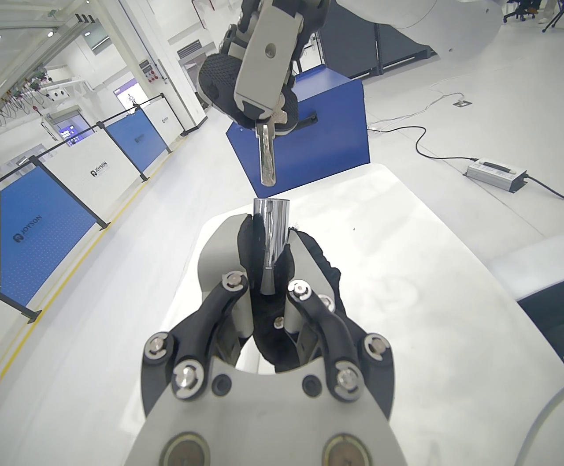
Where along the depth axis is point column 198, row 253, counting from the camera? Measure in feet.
approximately 2.0 feet
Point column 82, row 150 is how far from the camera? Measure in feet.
approximately 9.7 feet
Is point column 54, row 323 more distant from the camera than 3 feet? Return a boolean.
true
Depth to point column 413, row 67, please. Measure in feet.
approximately 10.1 feet
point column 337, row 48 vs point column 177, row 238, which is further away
point column 337, row 48
